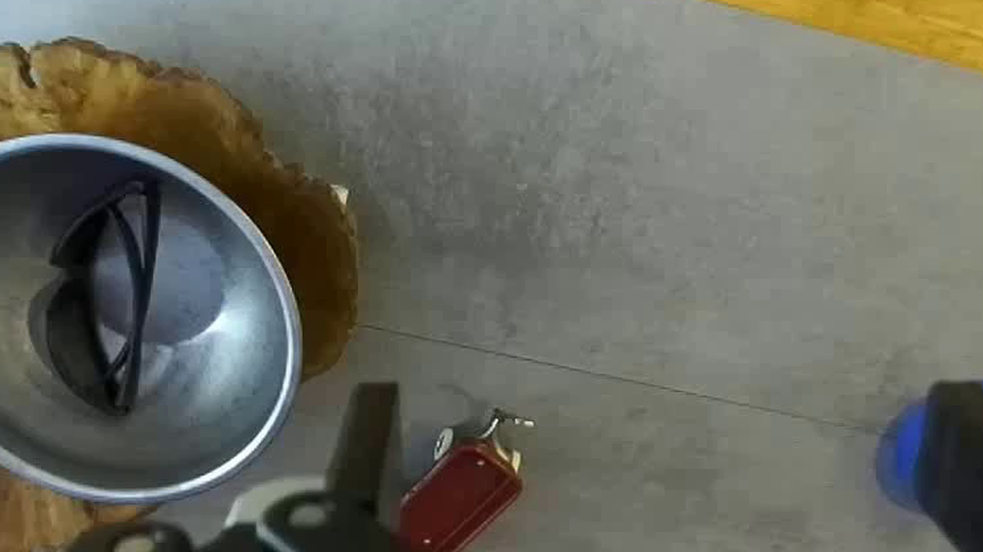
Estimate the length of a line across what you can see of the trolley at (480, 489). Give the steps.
Actual size ≈ 5.5 cm
Edges: (432, 461), (509, 506)
Size in pixels = √((509 - 432)² + (506 - 461)²) = 89 px
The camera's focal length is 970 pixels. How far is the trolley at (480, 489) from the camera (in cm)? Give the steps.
Distance = focal length × actual size / size in pixels = 970 × 5.5 / 89 = 59.9 cm
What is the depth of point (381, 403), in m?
0.15
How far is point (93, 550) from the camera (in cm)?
10.7
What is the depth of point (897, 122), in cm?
53.0
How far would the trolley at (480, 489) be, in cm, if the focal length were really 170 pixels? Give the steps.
Distance = focal length × actual size / size in pixels = 170 × 5.5 / 89 = 10.5 cm
